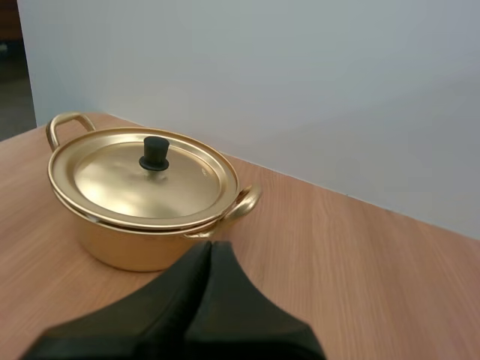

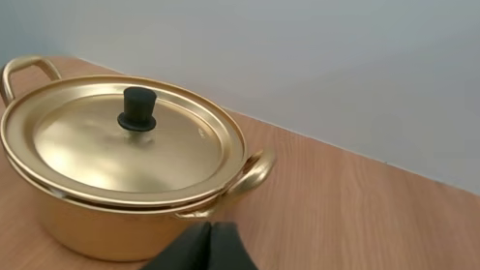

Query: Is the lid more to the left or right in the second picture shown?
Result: Left
